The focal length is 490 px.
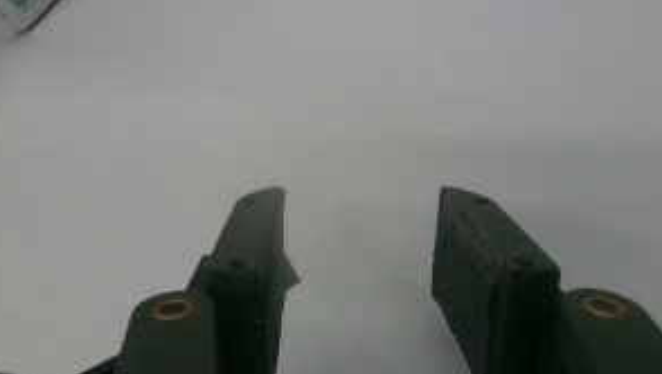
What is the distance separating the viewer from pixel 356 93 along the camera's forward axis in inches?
7.05

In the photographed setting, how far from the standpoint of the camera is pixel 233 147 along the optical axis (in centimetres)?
18.1

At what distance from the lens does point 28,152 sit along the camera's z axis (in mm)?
222

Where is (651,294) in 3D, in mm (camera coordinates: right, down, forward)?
(71, 24, 110)

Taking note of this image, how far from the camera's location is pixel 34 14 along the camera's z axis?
305 mm

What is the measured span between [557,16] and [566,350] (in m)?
0.143

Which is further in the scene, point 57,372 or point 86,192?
point 86,192

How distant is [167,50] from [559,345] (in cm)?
22.3

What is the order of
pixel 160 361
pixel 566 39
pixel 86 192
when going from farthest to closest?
1. pixel 86 192
2. pixel 566 39
3. pixel 160 361

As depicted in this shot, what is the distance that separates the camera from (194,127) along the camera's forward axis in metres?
0.195

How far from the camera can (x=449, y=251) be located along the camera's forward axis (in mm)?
91

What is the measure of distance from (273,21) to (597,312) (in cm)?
19.5

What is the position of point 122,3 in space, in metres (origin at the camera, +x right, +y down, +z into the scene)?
(-0.124, -0.109, 0.289)

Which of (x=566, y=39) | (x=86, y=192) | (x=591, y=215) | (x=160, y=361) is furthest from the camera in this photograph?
(x=86, y=192)

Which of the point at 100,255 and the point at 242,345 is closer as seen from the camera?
the point at 242,345

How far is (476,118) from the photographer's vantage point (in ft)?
0.511

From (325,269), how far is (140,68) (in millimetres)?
156

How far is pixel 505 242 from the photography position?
0.077m

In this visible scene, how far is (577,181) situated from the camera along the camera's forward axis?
0.434 feet

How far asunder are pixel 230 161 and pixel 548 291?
0.422ft

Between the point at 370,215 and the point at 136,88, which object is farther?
the point at 136,88

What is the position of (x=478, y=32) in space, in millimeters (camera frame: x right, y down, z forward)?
(53, -56, 180)
